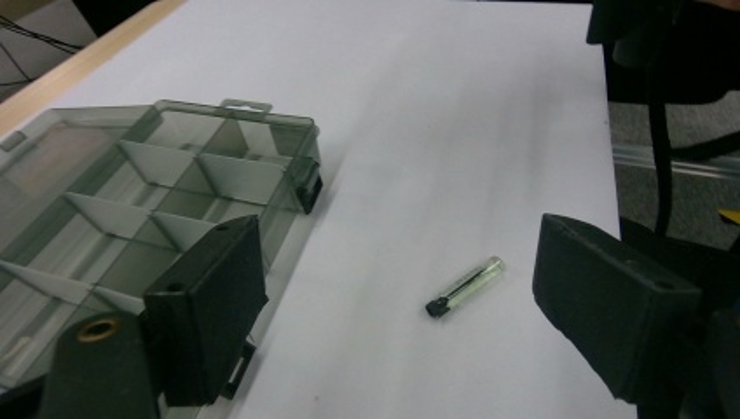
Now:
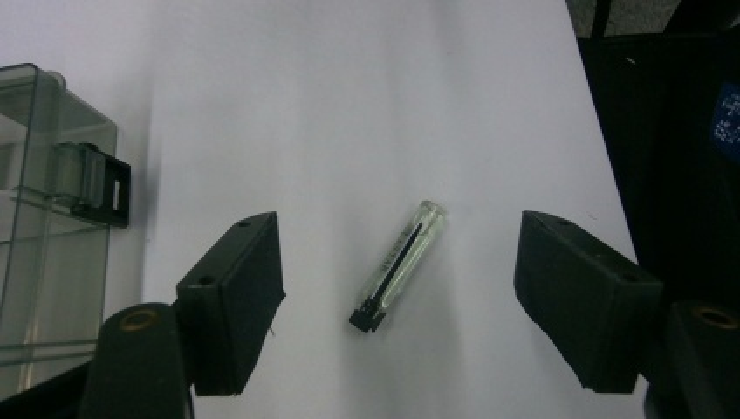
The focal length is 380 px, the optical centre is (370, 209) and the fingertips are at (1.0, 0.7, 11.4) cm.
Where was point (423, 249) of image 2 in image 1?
[485, 282]
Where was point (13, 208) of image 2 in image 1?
[280, 178]
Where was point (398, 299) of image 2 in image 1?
[458, 307]
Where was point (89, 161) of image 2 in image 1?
[314, 171]
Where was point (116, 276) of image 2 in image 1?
[289, 241]
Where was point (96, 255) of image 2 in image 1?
[287, 223]
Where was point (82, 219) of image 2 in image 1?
[297, 198]
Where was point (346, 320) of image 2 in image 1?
[423, 305]
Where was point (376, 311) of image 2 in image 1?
[445, 305]
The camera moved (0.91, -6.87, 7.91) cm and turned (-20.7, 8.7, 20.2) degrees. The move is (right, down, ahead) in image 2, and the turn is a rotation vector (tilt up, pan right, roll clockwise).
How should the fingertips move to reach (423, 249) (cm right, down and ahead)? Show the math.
In image 1: (485, 282)
Lens distortion: small
With the camera's turn undone = (485, 282) rotated by (20.7, -8.7, -20.2) degrees = (420, 112)
Disparity in y = 112 - 249 = -137 px
Pixels from centre = 112 - 209 = -97 px
Depth = (focal length * move down - pixels from centre * move ahead) / disparity = (380 * (-6.87) - (-97) * 7.91) / (-137) = (-2610.6 - (-767.27)) / (-137) = -1843.33 / (-137) = 13.5 cm
Right of the camera = (x - centre x) * depth / focal length = (423 - 370) * 13.5 / 380 = 1.9 cm
Down from the camera = (y - centre y) * depth / focal length = (249 - 209) * 13.5 / 380 = 1.4 cm
Offset = (right, down, depth) - fingertips = (1.9, 1.4, 13.5) - (1.0, 0.7, 11.4) = (0.9, 0.7, 2.1) cm
Between the fingers? no
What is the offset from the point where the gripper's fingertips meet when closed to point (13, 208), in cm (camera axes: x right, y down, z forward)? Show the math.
In image 1: (280, 178)
Lens distortion: small
With the camera's turn undone = (280, 178) rotated by (20.7, -8.7, -20.2) degrees = (174, 77)
Disparity in x = 174 - 13 = 161 px
Pixels from centre = 174 - 370 = -196 px
Depth = (focal length * move right - pixels from centre * move ahead) / disparity = (380 * 0.91 - (-196) * 7.91) / 161 = (345.8 - (-1550.36)) / 161 = 1896.16 / 161 = 11.8 cm
Right of the camera = (x - centre x) * depth / focal length = (13 - 370) * 11.8 / 380 = -11.1 cm
Down from the camera = (y - centre y) * depth / focal length = (208 - 209) * 11.8 / 380 = 0.0 cm
Offset = (right, down, depth) - fingertips = (-11.1, 0.0, 11.8) - (1.0, 0.7, 11.4) = (-12.1, -0.7, 0.4) cm
Between the fingers? no
